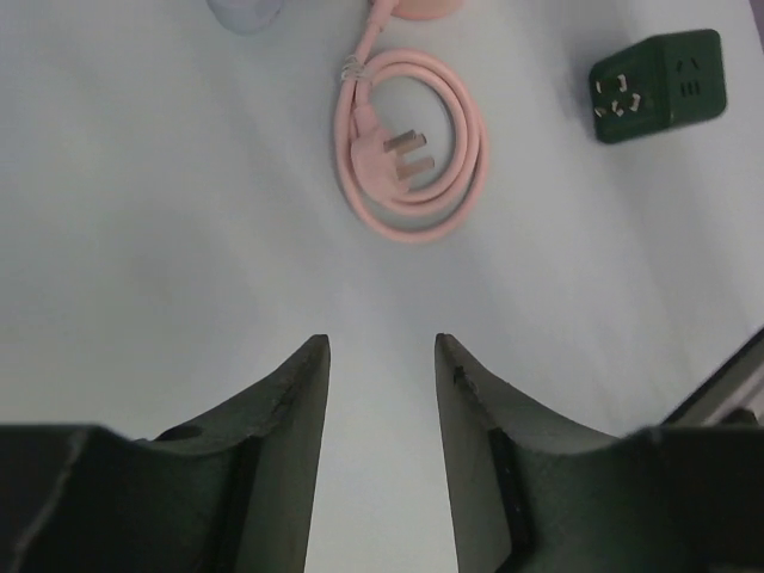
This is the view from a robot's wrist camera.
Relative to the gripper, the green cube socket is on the right.
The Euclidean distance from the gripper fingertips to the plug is 13.7 cm.
